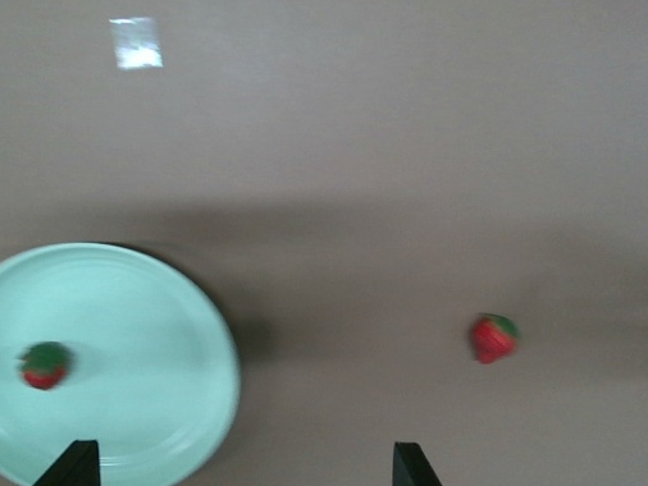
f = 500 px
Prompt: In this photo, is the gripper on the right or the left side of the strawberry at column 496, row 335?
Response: Left

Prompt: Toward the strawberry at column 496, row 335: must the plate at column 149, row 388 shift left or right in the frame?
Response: Right

